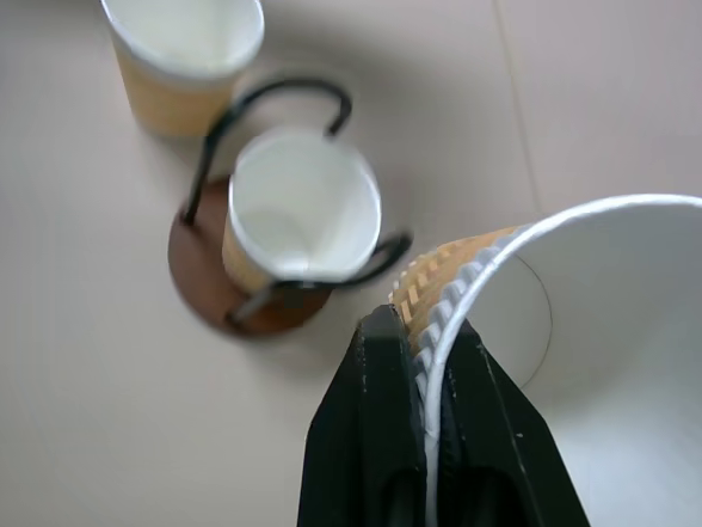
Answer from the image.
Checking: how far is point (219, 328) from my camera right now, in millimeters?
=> about 277 millimeters
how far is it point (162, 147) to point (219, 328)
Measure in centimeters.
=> about 11.7 centimeters
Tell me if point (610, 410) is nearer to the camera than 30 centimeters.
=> yes
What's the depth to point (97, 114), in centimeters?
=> about 28.1 centimeters
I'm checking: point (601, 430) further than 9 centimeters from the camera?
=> yes
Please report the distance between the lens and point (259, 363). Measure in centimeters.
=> about 28.6 centimeters
